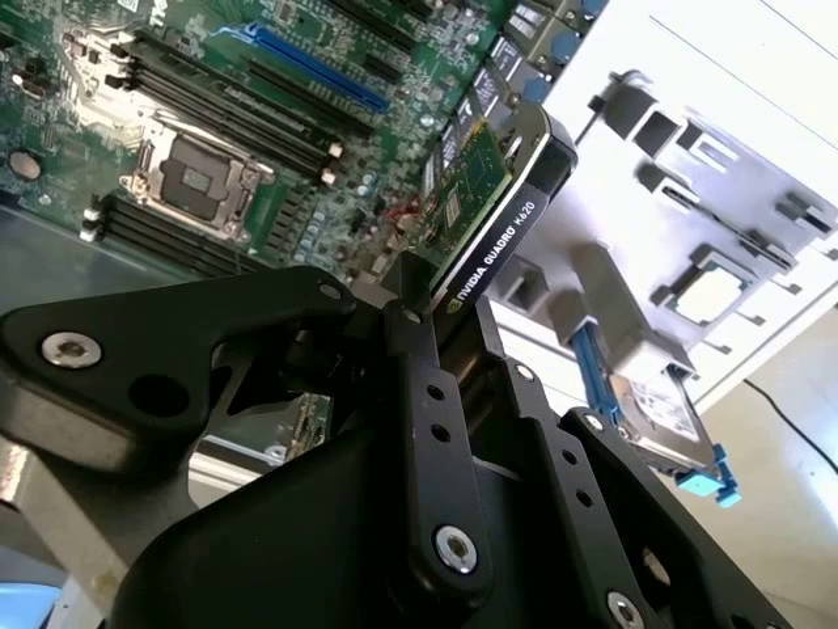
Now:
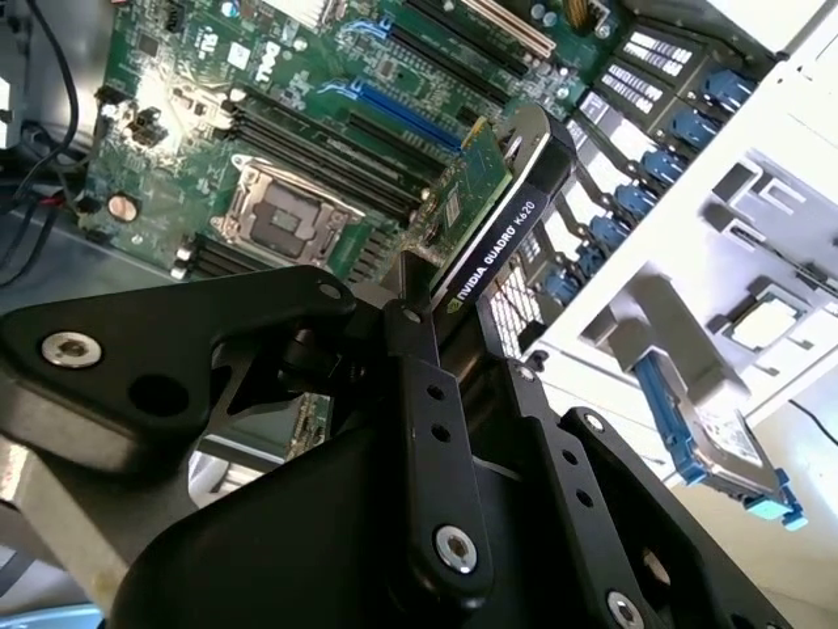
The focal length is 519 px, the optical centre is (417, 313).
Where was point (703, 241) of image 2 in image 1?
[642, 206]
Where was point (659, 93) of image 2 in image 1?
[543, 19]
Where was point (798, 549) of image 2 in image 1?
[789, 550]
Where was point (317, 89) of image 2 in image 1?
[212, 33]
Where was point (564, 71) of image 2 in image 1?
[470, 12]
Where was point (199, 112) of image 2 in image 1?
[94, 59]
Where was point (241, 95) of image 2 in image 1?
[128, 38]
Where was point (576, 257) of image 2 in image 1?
hidden
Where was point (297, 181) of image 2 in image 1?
[204, 136]
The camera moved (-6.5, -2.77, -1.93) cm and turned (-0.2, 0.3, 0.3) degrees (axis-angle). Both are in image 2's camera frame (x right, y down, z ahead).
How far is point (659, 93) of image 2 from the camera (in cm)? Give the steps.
Same point in image 1: (543, 19)
Lens distortion: small
Corrected for the turn = (543, 19) rotated by (0.2, -0.3, -0.3) degrees = (539, 16)
Shift in x = 539 - 659 = -120 px
Pixels from centre = 539 - 417 = 122 px
Depth = (focal length * move right - pixels from centre * move ahead) / shift = (519 * (-6.5) - 122 * (-1.93)) / (-120) = (-3373.5 - (-235.46)) / (-120) = -3138.04 / (-120) = 26.2 cm
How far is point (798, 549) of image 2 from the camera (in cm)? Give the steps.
Same point in image 1: (789, 550)
Lens distortion: small
Corrected for the turn = (789, 550) rotated by (0.2, -0.3, -0.3) degrees = (786, 545)
Shift in x = 786 - 798 = -12 px
Pixels from centre = 786 - 417 = 369 px
Depth = (focal length * move right - pixels from centre * move ahead) / shift = (519 * (-6.5) - 369 * (-1.93)) / (-12) = (-3373.5 - (-712.17)) / (-12) = -2661.33 / (-12) = 221.8 cm
